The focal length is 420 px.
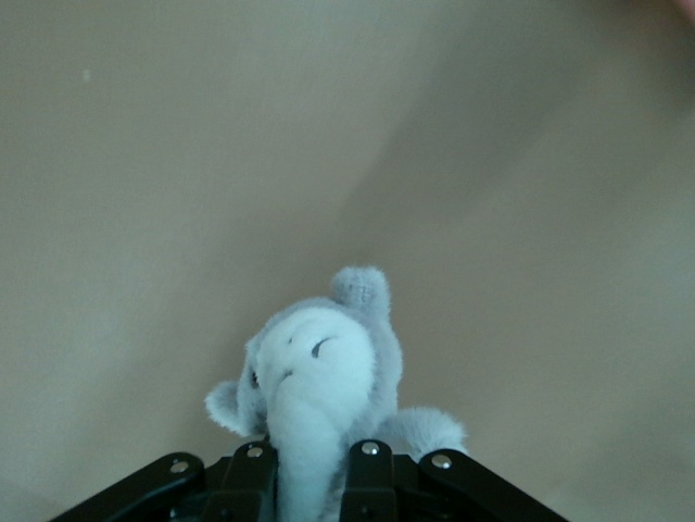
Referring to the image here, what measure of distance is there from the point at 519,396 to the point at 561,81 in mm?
275

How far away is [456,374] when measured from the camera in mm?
383

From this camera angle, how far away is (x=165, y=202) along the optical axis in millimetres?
315

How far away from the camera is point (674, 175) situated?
338mm

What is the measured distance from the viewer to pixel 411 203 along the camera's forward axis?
0.33 m

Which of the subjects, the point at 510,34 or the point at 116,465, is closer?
the point at 510,34

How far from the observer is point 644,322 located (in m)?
0.38

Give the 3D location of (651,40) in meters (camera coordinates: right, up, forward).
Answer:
(0.219, 0.161, 0.304)

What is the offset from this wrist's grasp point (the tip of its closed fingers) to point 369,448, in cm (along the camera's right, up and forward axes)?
(1.6, 0.8, -4.6)

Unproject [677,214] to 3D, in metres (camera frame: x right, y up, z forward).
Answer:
(0.274, 0.040, 0.349)

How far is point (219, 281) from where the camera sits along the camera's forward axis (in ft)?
1.11

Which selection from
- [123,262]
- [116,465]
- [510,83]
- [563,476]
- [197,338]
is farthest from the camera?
[563,476]

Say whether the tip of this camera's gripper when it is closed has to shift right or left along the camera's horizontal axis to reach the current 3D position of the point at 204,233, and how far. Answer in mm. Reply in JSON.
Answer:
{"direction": "left", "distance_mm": 102}

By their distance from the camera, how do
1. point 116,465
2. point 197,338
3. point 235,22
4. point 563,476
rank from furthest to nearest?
point 563,476, point 116,465, point 197,338, point 235,22

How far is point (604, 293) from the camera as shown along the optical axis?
36.7 centimetres

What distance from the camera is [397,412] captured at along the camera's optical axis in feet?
0.43

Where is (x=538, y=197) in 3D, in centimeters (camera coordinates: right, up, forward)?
(15.1, 5.2, 33.6)

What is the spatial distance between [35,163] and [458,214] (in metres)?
0.32

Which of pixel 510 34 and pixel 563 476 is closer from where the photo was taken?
pixel 510 34

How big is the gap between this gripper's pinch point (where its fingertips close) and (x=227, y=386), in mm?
55

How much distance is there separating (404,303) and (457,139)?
13.8 centimetres

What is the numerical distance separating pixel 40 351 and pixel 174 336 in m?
0.11

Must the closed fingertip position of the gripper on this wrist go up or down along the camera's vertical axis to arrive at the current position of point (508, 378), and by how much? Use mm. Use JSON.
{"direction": "down", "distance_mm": 48}

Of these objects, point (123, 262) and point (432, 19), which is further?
point (123, 262)

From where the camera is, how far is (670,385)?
1.320 ft

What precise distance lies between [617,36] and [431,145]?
0.500 feet

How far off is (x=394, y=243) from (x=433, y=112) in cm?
10.3
